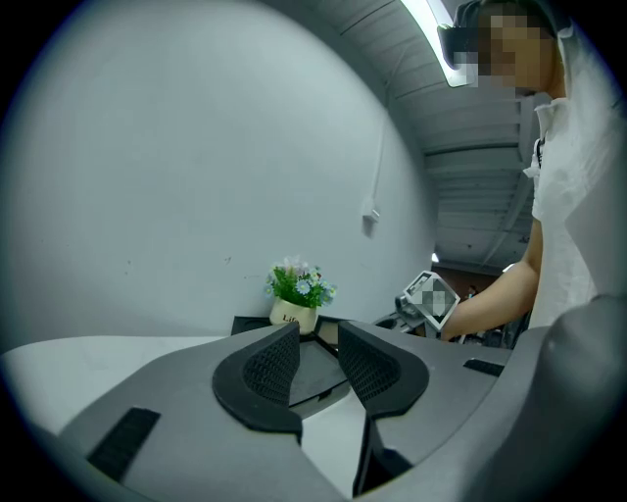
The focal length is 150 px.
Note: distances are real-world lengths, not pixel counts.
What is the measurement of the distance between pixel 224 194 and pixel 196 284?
0.23m

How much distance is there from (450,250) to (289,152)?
16.223ft

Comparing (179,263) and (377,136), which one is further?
(377,136)

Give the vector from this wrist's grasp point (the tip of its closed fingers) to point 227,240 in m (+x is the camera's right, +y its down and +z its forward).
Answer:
(-0.231, -0.079, 0.233)

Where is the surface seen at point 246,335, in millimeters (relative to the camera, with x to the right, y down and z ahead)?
(-41, 51, 76)

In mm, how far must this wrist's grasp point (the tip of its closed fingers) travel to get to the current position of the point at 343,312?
618

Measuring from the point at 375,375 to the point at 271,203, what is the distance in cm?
42.6

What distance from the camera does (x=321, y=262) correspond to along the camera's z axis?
544mm

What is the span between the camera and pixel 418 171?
3.899ft

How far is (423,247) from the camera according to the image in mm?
1463

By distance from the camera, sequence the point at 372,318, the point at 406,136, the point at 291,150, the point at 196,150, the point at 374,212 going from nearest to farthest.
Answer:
the point at 196,150, the point at 291,150, the point at 374,212, the point at 372,318, the point at 406,136

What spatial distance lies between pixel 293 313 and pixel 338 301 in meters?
0.33

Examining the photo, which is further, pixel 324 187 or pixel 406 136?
pixel 406 136

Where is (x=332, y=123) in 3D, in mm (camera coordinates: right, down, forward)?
(69, -524, 495)

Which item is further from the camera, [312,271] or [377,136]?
[377,136]

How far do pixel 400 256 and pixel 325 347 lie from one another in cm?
92.5

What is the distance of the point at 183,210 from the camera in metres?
0.27

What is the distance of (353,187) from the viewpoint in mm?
606

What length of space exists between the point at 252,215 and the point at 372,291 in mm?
747

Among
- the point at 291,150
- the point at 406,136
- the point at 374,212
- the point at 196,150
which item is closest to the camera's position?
the point at 196,150

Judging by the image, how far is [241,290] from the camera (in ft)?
1.23

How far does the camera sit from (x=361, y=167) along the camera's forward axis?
2.050ft

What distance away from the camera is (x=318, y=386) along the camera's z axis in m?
0.21

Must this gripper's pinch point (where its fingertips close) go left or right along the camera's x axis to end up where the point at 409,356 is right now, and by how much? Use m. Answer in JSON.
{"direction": "right", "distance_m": 0.032}

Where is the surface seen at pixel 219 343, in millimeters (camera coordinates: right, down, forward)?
(-51, 50, 63)

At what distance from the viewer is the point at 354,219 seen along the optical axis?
0.63m

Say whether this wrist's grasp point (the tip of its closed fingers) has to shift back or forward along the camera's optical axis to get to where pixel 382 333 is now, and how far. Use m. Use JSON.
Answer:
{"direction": "back", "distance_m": 0.035}
